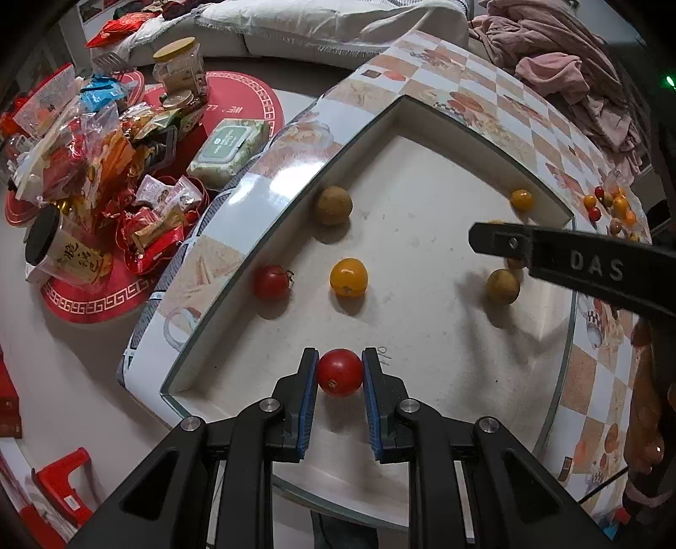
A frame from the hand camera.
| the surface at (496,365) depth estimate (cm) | 15 |
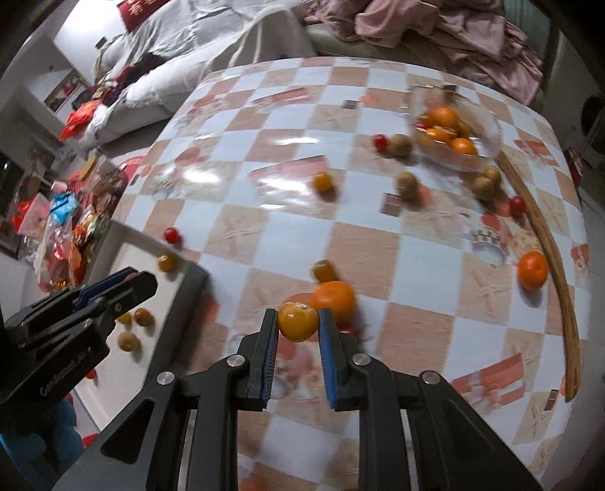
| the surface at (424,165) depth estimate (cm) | 22 |
